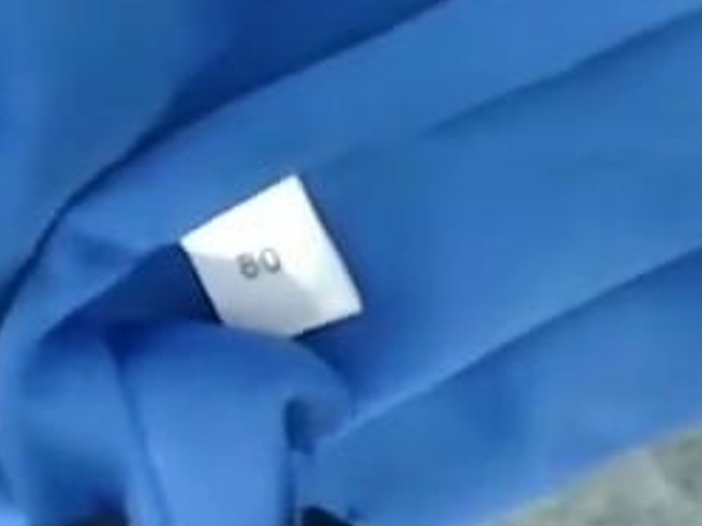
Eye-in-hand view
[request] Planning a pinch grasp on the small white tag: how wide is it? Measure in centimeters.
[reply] 1.4 cm
